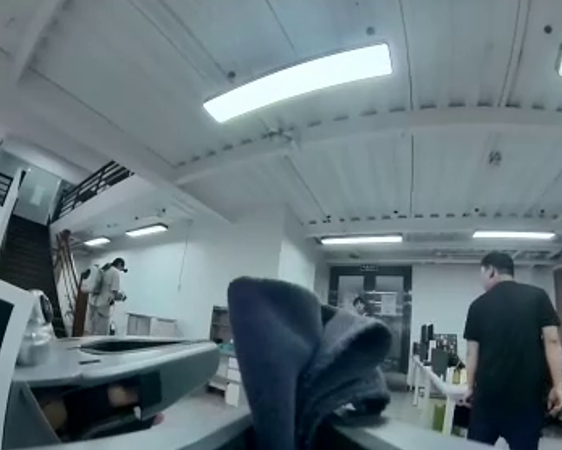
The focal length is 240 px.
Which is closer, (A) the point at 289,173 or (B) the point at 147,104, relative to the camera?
(B) the point at 147,104

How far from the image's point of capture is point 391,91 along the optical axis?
1744 mm

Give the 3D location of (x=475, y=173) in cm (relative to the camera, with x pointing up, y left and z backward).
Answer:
(67.0, -206.7, -228.0)

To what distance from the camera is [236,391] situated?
2.356 metres

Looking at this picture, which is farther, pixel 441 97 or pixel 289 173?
pixel 289 173

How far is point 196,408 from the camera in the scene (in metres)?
2.174

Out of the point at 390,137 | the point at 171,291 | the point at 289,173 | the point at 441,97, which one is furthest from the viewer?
the point at 171,291

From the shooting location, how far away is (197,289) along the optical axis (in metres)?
3.677

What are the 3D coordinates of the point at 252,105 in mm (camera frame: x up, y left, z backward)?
(773, 180, -1573)

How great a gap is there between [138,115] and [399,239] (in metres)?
3.324

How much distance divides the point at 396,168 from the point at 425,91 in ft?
3.292

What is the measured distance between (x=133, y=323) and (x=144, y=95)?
3.366 meters

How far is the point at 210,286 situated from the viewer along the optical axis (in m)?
3.589

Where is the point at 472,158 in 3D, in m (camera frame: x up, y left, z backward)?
(0.764, -1.875, -2.119)

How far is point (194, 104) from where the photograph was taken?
210.0cm

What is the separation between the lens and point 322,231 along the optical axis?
13.030 ft

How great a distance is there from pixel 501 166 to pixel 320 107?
1.935 m

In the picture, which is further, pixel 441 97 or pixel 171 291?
pixel 171 291

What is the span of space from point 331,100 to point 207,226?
291.0 centimetres

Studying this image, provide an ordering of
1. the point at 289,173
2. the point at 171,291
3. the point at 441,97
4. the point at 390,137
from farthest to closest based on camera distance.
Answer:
the point at 171,291, the point at 289,173, the point at 390,137, the point at 441,97

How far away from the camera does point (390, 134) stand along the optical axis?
74.09 inches

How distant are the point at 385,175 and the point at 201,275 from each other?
2994 mm

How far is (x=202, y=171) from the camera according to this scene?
2.700 meters
